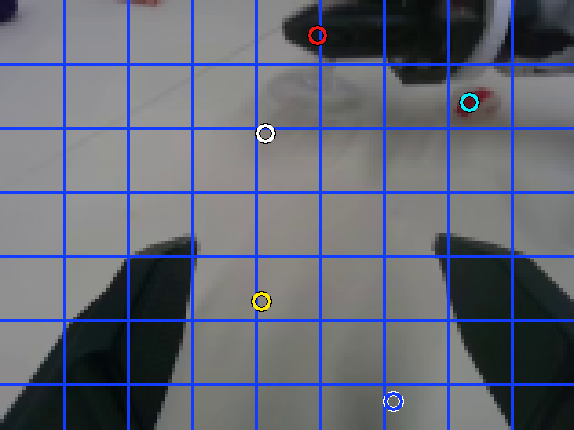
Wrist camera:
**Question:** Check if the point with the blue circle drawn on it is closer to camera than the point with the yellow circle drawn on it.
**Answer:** yes

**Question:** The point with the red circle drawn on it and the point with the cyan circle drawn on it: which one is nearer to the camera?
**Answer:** Looks like the point with the red circle drawn on it.

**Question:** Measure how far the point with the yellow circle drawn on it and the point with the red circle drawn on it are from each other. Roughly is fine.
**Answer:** They're about 6 inches apart.

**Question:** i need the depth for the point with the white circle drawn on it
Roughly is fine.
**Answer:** 11 inches.

